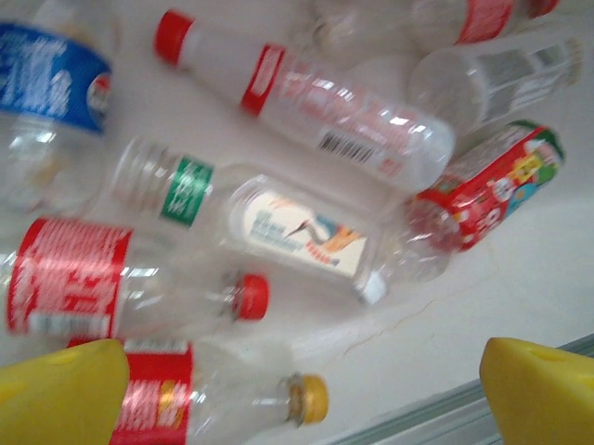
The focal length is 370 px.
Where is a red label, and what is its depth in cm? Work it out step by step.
Location: (69, 263)
Opposite edges: (58, 335), (76, 221)
Size in pixels = sqrt((76 - 58)^2 + (335 - 221)^2) = 115 px
Physical size ≈ 5.7 cm
Distance from the camera = focal length * physical size / size in pixels = 370 * 5.7 / 115 = 18.3 cm
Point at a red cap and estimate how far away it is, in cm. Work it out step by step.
Location: (174, 27)
Opposite edges: (157, 30), (183, 40)
Size in pixels = sqrt((183 - 157)^2 + (40 - 30)^2) = 28 px
Physical size ≈ 1.6 cm
Distance from the camera = focal length * physical size / size in pixels = 370 * 1.6 / 28 = 21.1 cm
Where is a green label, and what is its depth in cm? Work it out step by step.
Location: (190, 184)
Opposite edges: (176, 220), (199, 162)
Size in pixels = sqrt((199 - 176)^2 + (220 - 162)^2) = 62 px
Physical size ≈ 3.6 cm
Distance from the camera = focal length * physical size / size in pixels = 370 * 3.6 / 62 = 21.5 cm
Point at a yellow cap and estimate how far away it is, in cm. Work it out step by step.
Location: (316, 400)
Opposite edges: (303, 399), (328, 399)
Size in pixels = 328 - 303 = 25 px
Physical size ≈ 1.6 cm
Distance from the camera = focal length * physical size / size in pixels = 370 * 1.6 / 25 = 23.7 cm
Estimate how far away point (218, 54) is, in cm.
22.0
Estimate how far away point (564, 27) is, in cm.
29.5
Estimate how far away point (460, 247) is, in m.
0.267
